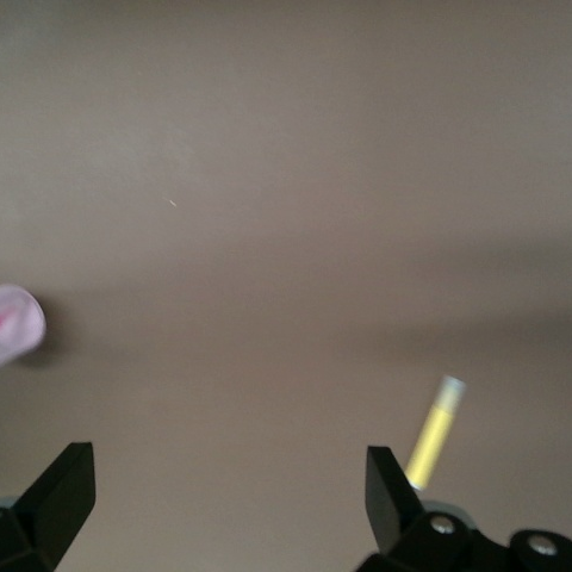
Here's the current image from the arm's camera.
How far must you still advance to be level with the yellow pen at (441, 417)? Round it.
approximately 0.31 m
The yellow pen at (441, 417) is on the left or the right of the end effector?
right
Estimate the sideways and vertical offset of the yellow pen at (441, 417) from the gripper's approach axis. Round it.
0.20 m to the right, then 0.12 m down
